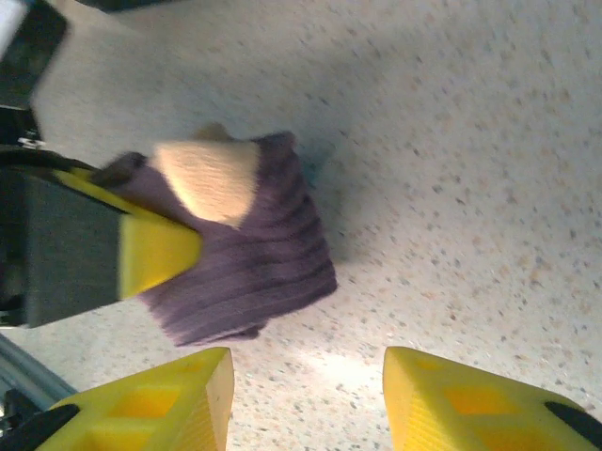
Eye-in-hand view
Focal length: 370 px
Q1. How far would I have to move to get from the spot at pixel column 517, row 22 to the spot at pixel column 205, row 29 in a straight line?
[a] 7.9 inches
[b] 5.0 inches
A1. [a]

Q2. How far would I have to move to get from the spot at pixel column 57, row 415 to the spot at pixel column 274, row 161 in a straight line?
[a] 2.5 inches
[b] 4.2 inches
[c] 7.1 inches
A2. [b]

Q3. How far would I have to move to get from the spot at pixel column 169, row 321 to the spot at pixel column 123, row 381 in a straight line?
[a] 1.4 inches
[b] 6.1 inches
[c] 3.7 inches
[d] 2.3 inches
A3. [c]

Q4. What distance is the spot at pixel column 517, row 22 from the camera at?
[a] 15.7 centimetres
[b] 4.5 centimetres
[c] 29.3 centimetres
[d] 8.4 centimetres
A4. [a]

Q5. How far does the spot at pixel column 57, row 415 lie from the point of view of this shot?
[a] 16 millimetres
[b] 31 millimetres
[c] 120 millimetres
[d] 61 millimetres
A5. [d]

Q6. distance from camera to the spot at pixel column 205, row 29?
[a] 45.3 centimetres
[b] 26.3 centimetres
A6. [b]

